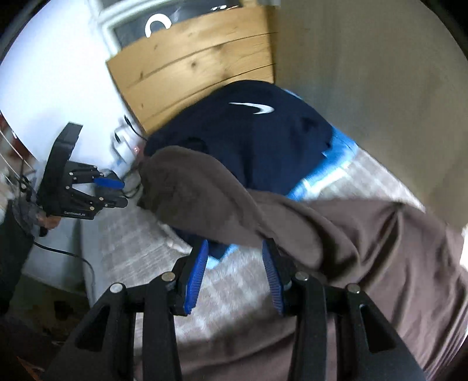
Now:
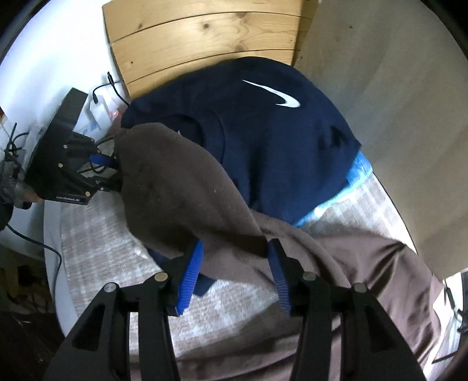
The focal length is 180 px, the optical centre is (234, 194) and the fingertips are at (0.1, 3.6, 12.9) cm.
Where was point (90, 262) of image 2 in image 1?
[129, 268]
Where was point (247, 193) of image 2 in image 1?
[243, 179]
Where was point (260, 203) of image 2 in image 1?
[254, 184]
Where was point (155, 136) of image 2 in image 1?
[171, 153]
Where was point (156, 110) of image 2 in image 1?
[168, 138]
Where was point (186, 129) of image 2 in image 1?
[193, 146]
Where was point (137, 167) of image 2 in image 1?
[162, 180]
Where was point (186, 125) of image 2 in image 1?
[192, 143]
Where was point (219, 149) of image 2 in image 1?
[219, 156]
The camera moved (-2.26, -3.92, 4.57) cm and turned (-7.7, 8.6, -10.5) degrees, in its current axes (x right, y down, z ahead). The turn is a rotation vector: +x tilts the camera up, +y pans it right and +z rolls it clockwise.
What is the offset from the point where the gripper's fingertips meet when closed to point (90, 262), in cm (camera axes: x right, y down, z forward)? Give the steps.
Same point in image 1: (129, 268)
Lens distortion: too large to triangulate
Estimated depth ≈ 17.1 cm
Right of the camera ≈ -19.4 cm
Down from the camera ≈ 9.2 cm
Offset = (right, down, depth) − fingertips = (-19.4, 9.2, 17.1) − (0.1, 3.6, 12.9) = (-19.5, 5.6, 4.2) cm
Between the fingers? no
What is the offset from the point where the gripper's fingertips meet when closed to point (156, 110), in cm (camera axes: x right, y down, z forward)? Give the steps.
Same point in image 1: (168, 138)
Lens distortion: too large to triangulate
Estimated depth ≈ 19.8 cm
Right of the camera ≈ -10.0 cm
Down from the camera ≈ -10.9 cm
Offset = (right, down, depth) − fingertips = (-10.0, -10.9, 19.8) − (0.1, 3.6, 12.9) = (-10.1, -14.5, 6.9) cm
Between the fingers? no
